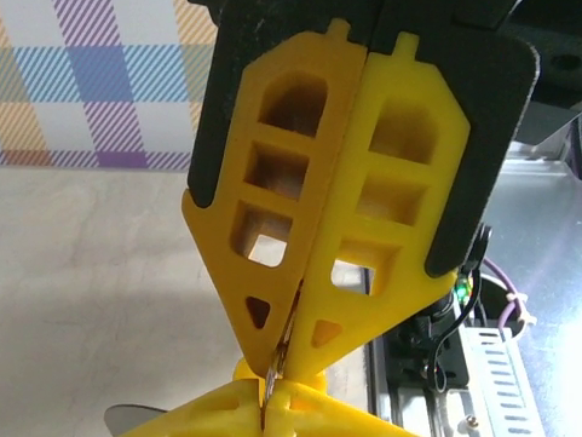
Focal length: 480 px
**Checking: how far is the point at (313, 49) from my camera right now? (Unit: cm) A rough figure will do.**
8 cm.

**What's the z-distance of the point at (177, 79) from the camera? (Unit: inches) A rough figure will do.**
28 in.

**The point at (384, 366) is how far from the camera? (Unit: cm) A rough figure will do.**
44 cm.

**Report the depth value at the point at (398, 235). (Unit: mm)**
83 mm.

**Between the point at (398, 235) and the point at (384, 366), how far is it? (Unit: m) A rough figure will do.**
0.38 m.

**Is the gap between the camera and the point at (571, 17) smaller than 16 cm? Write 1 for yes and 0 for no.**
1

